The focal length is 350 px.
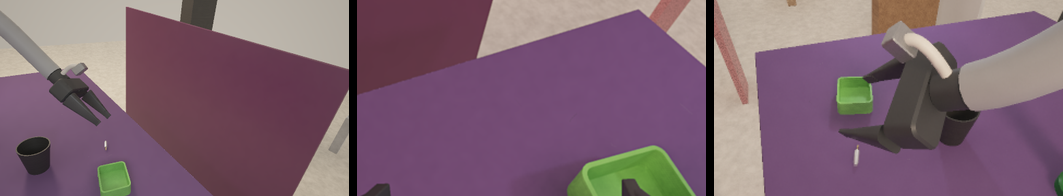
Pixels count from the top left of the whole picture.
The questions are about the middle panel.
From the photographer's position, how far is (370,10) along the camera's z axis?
0.68 m

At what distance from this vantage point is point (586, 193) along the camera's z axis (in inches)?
11.02

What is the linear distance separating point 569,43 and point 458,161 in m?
0.23

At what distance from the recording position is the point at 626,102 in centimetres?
40.9

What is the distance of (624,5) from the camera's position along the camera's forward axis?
2.41 meters

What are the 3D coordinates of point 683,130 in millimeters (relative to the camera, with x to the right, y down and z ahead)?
(181, 38, 410)

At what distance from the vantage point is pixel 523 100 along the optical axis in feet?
1.18

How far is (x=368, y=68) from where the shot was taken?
0.79 metres

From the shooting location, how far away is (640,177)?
1.112ft

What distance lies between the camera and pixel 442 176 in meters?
0.28

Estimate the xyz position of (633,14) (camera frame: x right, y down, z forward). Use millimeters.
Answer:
(164, -134, 554)

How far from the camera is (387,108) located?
0.31 metres

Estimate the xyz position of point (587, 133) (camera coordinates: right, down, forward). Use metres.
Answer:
(0.058, 0.037, 0.359)

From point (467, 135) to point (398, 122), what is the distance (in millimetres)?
58
